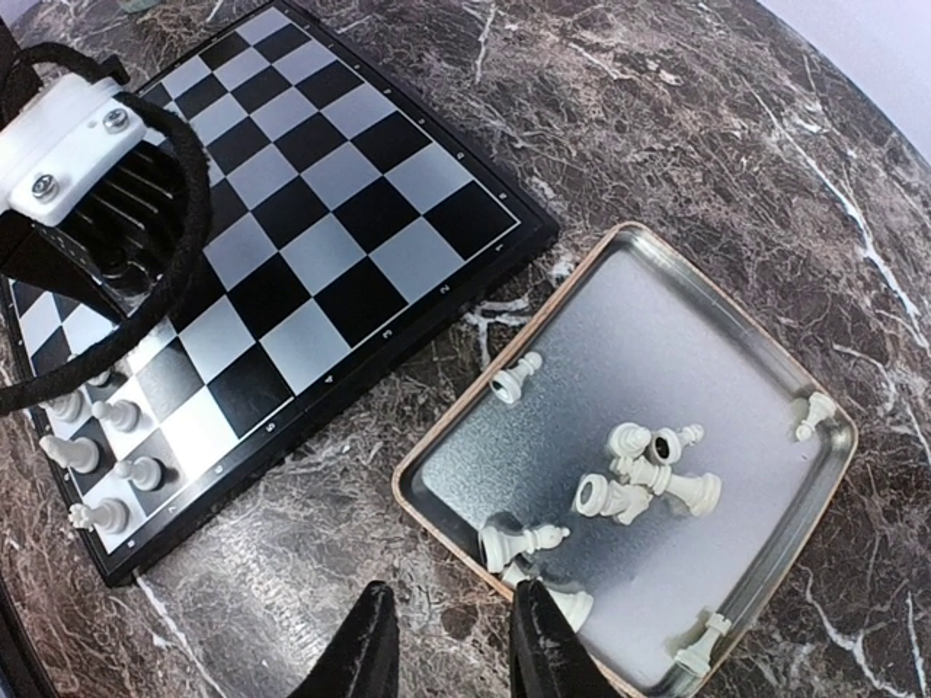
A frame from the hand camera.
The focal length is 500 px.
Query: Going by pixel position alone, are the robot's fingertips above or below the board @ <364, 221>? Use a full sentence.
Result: The robot's fingertips appear below the board @ <364, 221> in the photo.
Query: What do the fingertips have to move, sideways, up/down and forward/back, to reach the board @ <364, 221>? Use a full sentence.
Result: Relative to the gripper's fingertips, the board @ <364, 221> is positioned 4.2 cm to the left, 4.3 cm up and 17.0 cm forward.
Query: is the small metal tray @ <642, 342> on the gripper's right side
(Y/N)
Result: Y.
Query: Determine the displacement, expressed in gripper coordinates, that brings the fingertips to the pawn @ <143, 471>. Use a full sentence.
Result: The fingertips will meet the pawn @ <143, 471> after a gripper-frame move of 14.0 cm to the left, 4.5 cm down and 8.6 cm forward.
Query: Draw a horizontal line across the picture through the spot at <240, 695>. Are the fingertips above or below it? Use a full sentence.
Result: The fingertips appear above the spot at <240, 695> in the picture.
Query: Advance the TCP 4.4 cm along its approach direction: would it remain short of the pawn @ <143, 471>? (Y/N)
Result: Y.
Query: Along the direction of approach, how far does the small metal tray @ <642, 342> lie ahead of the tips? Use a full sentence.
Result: The forward distance from the fingertips along the approach axis to the small metal tray @ <642, 342> is 14.0 cm.
